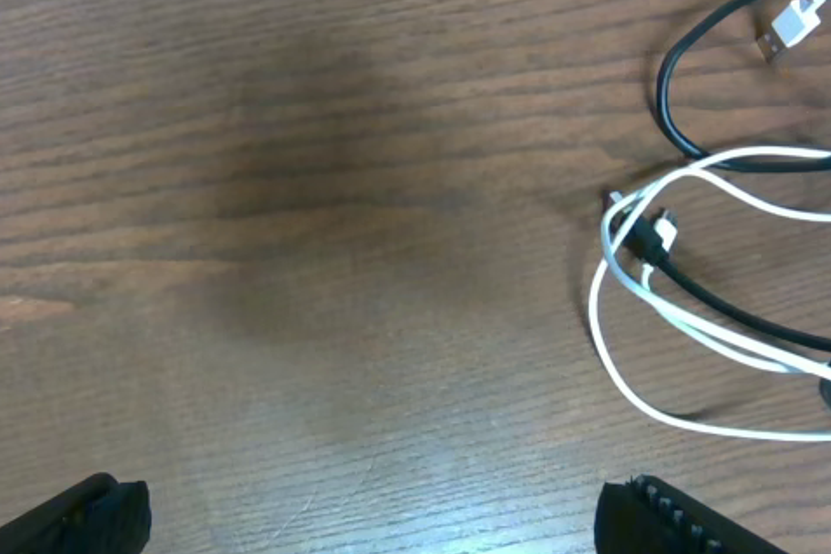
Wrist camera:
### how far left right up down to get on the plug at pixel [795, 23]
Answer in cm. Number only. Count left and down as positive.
-18.1, -7.6

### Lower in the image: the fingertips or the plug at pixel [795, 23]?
the fingertips

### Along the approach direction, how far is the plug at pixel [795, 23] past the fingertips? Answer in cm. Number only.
20.1

